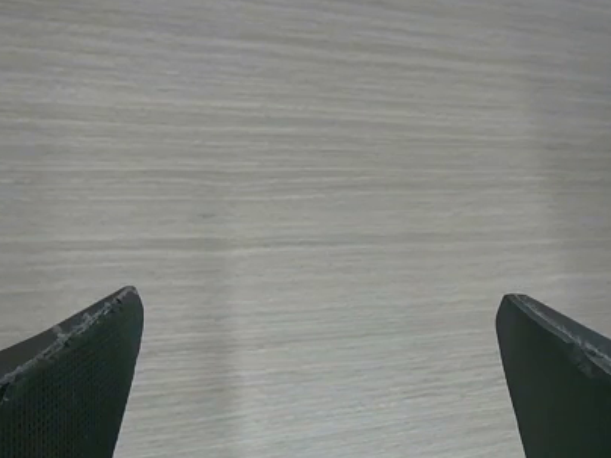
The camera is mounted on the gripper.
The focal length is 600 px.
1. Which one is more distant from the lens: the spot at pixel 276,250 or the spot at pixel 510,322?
spot at pixel 276,250
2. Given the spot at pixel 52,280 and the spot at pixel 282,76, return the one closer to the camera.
spot at pixel 52,280
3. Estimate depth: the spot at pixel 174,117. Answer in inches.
15.8
